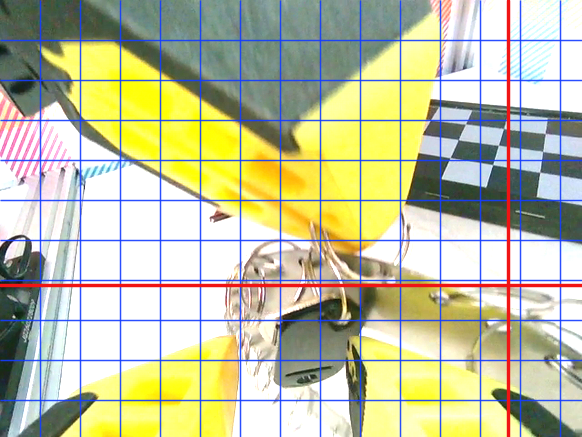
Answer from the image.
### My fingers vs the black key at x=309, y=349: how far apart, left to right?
right 0.5cm

